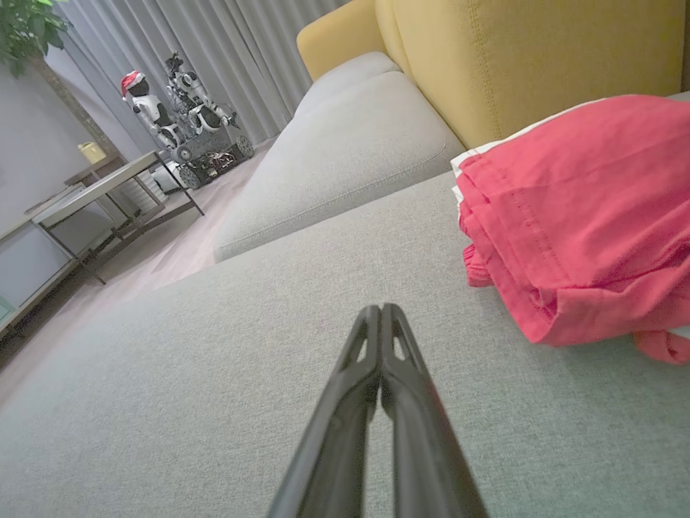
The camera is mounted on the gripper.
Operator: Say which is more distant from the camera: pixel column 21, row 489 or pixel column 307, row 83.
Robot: Pixel column 307, row 83
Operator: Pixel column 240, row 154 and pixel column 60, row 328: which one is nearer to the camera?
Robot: Pixel column 60, row 328
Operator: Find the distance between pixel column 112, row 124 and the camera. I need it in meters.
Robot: 3.70 metres
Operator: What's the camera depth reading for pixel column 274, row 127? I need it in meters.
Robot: 3.83 metres
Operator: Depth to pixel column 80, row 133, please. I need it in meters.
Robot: 3.28 metres
